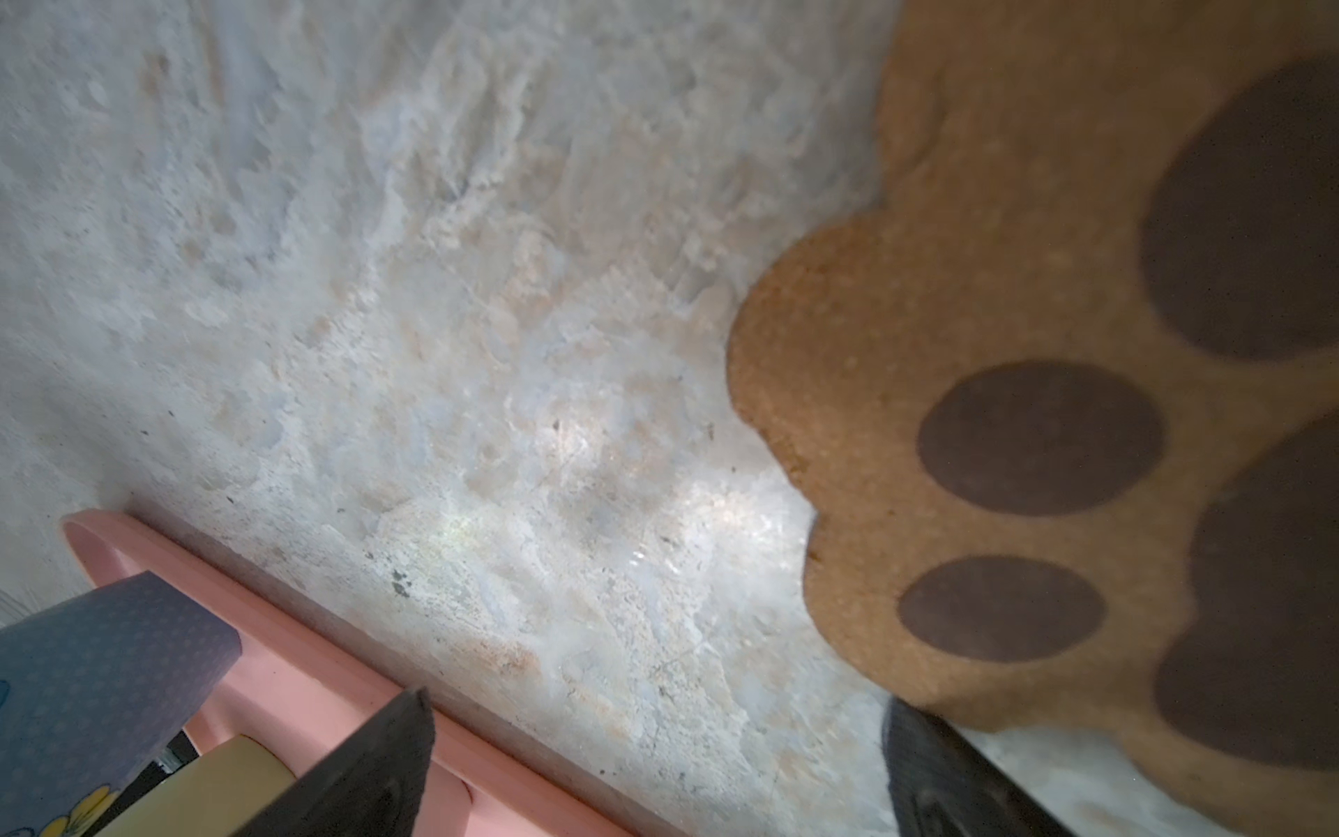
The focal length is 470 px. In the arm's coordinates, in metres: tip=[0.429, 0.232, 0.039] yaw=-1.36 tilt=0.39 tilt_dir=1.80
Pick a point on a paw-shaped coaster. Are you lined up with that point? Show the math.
Paw-shaped coaster: at (1050, 363)
Going straight down, the gripper lands at: (672, 641)
Error right in the picture ≈ 0.048 m
Error up in the picture ≈ 0.072 m
Picture right, in the arm's axes = (cos(yaw), sin(yaw)) = (cos(-1.36), sin(-1.36)) = (0.209, -0.978)
Picture up, in the arm's axes = (-sin(yaw), cos(yaw)) = (0.978, 0.209)
Move = error right × picture right + error up × picture up = 0.048 × (0.209, -0.978) + 0.072 × (0.978, 0.209) = (0.080, -0.032) m
New position = tip + move = (0.429, 0.232) + (0.080, -0.032) = (0.509, 0.200) m
Length of the move = √(0.080² + (-0.032)²) = 0.086 m
Lined up (within 0.02 m)? 0.086 ≥ 0.02, so no
